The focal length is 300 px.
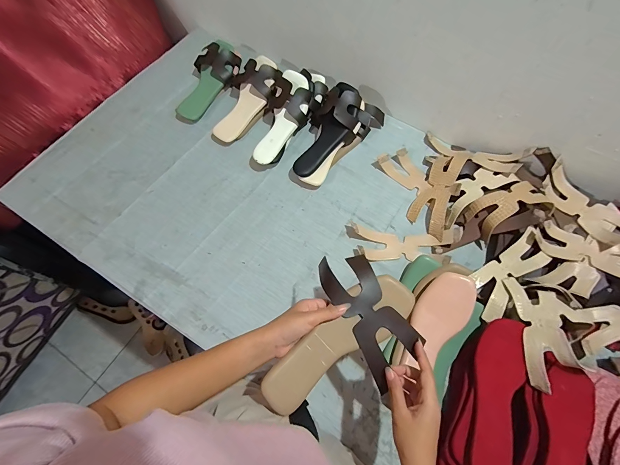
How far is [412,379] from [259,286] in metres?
0.319

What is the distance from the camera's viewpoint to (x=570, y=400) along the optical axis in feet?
1.521

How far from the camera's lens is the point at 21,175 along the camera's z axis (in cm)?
67.6

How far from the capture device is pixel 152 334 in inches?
49.66

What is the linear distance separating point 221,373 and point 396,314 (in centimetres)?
24.1

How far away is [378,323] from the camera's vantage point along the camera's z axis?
42.1 cm

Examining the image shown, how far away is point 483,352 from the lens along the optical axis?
0.491 metres

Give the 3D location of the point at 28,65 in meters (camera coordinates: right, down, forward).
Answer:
(-0.641, -0.381, 0.695)

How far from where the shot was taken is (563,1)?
434 millimetres

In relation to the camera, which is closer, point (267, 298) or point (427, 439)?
point (427, 439)

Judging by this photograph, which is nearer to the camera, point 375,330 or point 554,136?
point 375,330

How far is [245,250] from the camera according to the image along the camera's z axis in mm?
633

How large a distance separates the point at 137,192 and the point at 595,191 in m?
0.967

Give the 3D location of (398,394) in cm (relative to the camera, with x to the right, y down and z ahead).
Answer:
(10.9, 20.1, 37.8)

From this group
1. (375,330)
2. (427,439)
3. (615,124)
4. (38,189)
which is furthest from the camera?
(38,189)

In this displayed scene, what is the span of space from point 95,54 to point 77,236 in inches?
19.17

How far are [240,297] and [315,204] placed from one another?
0.254 m

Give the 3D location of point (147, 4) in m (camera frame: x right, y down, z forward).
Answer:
(-0.451, -0.632, 0.847)

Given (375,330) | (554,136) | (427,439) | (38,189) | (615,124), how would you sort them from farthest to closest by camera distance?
(38,189) → (554,136) → (615,124) → (375,330) → (427,439)

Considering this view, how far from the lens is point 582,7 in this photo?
43.0 cm

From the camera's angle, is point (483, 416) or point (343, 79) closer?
point (483, 416)

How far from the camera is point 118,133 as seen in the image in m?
0.735

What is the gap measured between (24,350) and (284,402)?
1.166 m
